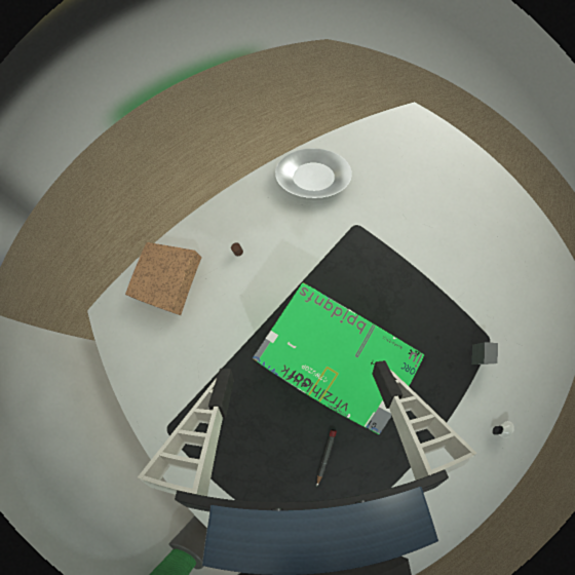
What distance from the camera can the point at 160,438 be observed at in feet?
0.960

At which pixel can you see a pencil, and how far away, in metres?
[327, 455], 0.262 metres

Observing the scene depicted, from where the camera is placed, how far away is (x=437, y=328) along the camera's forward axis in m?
0.310

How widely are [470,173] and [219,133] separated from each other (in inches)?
74.62

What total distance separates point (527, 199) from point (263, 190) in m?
0.786

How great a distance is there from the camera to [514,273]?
1.038 feet

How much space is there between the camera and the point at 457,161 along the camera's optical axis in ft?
1.381

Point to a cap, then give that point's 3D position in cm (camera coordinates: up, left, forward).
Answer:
(236, 248), at (6.4, 8.4, 36.6)

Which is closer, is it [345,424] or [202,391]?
[345,424]

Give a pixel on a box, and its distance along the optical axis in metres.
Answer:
(335, 356), 0.236 metres

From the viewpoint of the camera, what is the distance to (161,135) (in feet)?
5.750

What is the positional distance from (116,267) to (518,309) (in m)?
1.933

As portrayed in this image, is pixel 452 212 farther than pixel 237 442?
Yes

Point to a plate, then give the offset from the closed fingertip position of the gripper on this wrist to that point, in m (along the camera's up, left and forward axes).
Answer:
[313,173], offset (0.298, -0.042, 0.272)

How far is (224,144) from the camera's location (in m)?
1.518

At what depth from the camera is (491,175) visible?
0.403 m

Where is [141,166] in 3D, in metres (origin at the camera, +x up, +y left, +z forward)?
(1.129, 1.369, 1.599)

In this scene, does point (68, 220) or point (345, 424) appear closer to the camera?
point (345, 424)

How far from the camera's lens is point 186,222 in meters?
0.422

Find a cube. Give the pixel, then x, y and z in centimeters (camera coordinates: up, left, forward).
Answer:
(485, 353), at (-10.6, -31.5, 25.3)

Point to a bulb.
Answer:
(499, 429)

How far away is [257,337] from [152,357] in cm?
20.1

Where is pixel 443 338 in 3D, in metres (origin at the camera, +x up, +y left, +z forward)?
(-0.083, -0.254, 0.303)
